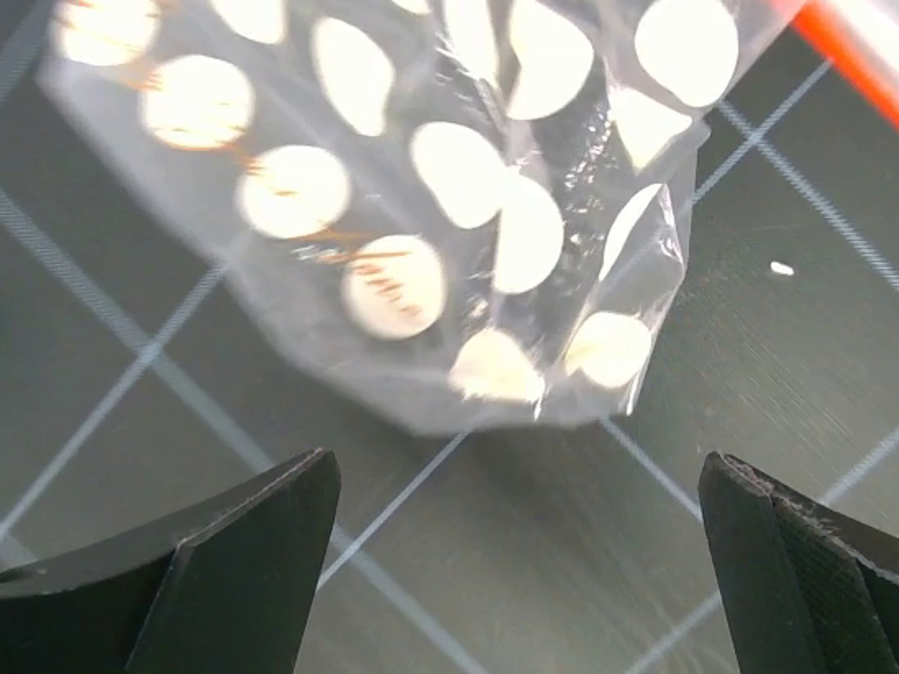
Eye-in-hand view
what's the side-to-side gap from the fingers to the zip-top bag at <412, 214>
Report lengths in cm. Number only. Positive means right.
-3.5
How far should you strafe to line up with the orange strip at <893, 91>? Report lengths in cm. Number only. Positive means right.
12.5
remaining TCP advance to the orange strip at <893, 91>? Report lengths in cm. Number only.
13.4
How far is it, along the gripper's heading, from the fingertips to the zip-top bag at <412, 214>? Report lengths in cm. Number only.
9.4
